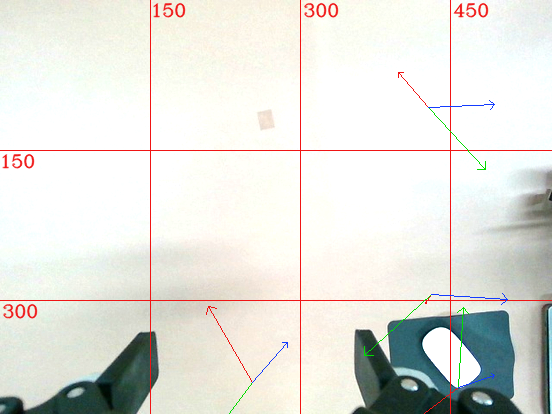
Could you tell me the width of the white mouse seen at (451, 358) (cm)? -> 5.9 cm
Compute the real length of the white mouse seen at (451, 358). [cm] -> 11.1 cm
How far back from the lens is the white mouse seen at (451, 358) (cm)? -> 55.1 cm
